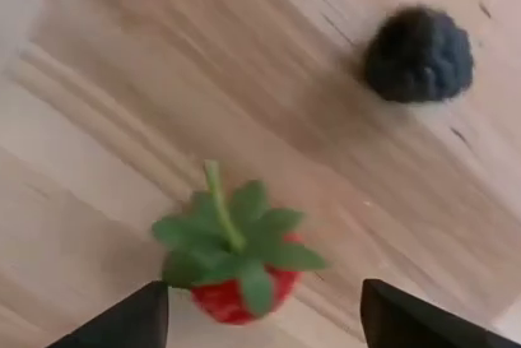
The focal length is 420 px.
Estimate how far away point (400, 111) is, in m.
0.12
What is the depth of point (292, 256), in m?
0.12
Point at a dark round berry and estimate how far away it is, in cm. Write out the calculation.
Location: (421, 56)
Edge pixels: (363, 54), (471, 54)
Apparent size = 471 - 363 = 108 px
Real size ~ 2.5 cm
Depth = focal length * real size / apparent size = 420 * 2.5 / 108 = 9.7 cm
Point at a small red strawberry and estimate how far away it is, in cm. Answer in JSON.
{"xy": [233, 256], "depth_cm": 11.9}
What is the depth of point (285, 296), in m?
0.12
